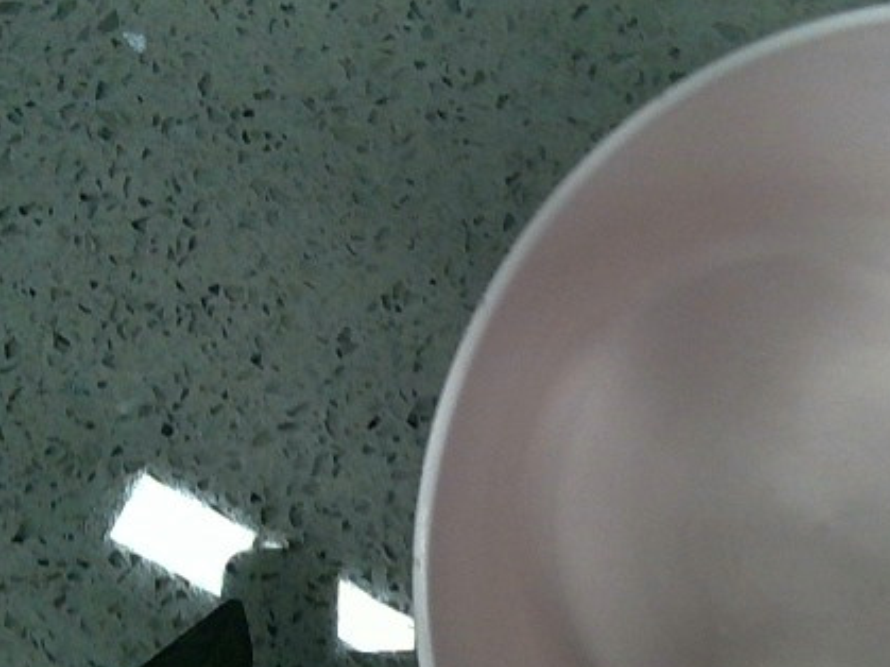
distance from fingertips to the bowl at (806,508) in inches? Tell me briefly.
2.0 in, roughly.
